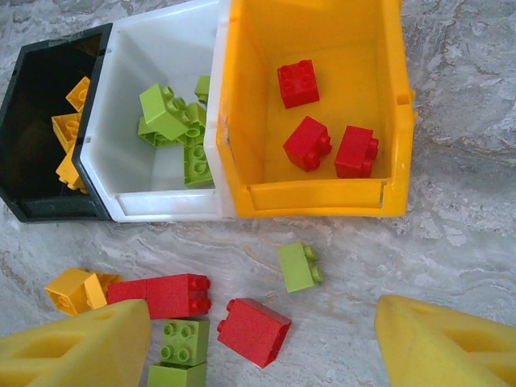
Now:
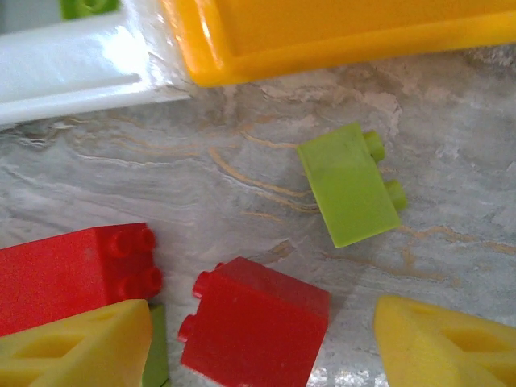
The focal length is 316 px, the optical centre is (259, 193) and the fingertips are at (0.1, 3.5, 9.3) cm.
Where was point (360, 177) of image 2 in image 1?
[299, 264]
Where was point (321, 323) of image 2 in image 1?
[283, 328]
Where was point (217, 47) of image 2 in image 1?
[248, 206]
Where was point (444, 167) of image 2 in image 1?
[350, 263]
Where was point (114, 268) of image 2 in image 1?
[193, 294]
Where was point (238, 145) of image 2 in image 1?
[256, 242]
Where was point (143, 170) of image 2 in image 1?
[208, 249]
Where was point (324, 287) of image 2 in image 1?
[289, 317]
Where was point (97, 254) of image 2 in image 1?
[187, 286]
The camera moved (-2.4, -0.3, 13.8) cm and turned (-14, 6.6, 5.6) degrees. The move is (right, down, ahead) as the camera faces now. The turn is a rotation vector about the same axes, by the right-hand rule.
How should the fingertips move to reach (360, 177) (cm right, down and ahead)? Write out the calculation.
In image 1: (299, 264)
Lens distortion: small
Corrected for the turn = (299, 264) rotated by (14, -6.6, -5.6) degrees = (265, 183)
Disparity in x = 265 - 360 = -95 px
Pixels from centre = 265 - 259 = 6 px
Depth = (focal length * move right - pixels from centre * move ahead) / disparity = (316 * (-2.4) - 6 * 13.8) / (-95) = (-758.4 - 82.8) / (-95) = -841.2 / (-95) = 8.9 cm
Right of the camera = (x - centre x) * depth / focal length = (360 - 259) * 8.9 / 316 = 2.8 cm
Down from the camera = (y - centre y) * depth / focal length = (177 - 193) * 8.9 / 316 = -0.5 cm
From the fingertips = (right, down, depth) - fingertips = (2.8, -0.5, 8.9) - (0.1, 3.5, 9.3) = (2.7, -4.0, -0.4) cm
Would the fingertips close on that exact spot? no
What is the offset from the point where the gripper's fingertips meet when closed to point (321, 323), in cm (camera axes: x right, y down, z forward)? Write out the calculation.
In image 1: (283, 328)
Lens distortion: small
Corrected for the turn = (283, 328) rotated by (14, -6.6, -5.6) degrees = (255, 243)
Disparity in y = 243 - 323 = -80 px
Pixels from centre = 243 - 193 = 50 px
Depth = (focal length * move down - pixels from centre * move ahead) / disparity = (316 * (-0.3) - 50 * 13.8) / (-80) = (-94.8 - 690) / (-80) = -784.8 / (-80) = 9.8 cm
Right of the camera = (x - centre x) * depth / focal length = (321 - 259) * 9.8 / 316 = 1.9 cm
Down from the camera = (y - centre y) * depth / focal length = (323 - 193) * 9.8 / 316 = 4.0 cm
From the fingertips = (right, down, depth) - fingertips = (1.9, 4.0, 9.8) - (0.1, 3.5, 9.3) = (1.8, 0.5, 0.5) cm
Would the fingertips close on that exact spot? yes
